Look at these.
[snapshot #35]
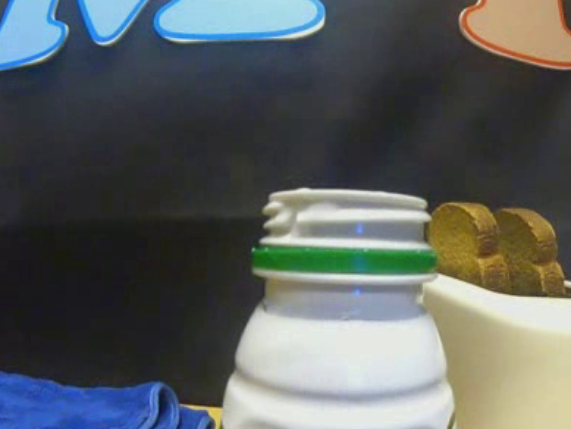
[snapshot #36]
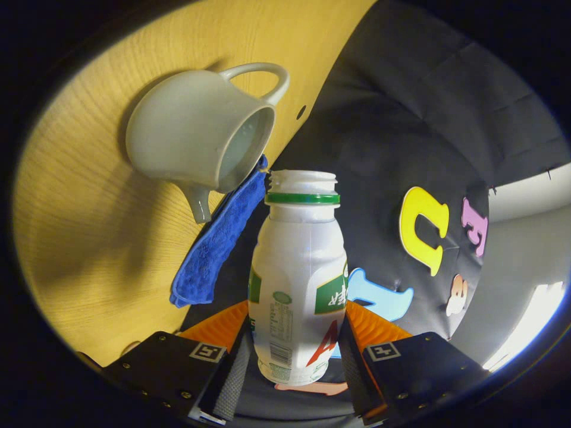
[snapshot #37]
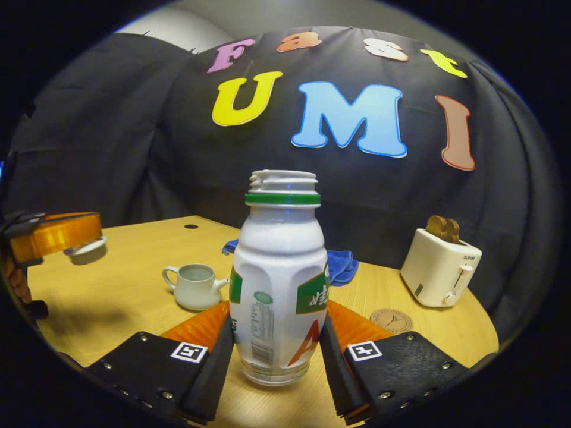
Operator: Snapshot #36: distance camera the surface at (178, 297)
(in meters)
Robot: 0.276 metres
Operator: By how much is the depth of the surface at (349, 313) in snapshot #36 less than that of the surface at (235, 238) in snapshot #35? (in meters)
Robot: 0.287 metres
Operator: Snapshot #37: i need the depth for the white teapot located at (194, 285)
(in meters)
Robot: 0.229 metres
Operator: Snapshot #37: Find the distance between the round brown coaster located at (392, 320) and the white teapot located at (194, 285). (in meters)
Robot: 0.344 metres
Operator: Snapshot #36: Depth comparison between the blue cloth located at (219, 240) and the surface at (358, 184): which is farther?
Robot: the surface at (358, 184)
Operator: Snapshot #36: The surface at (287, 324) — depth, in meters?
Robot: 0.081 metres
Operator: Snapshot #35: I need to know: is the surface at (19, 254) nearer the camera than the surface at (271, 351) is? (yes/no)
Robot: no
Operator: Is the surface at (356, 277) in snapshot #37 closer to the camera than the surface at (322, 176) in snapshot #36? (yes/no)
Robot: no
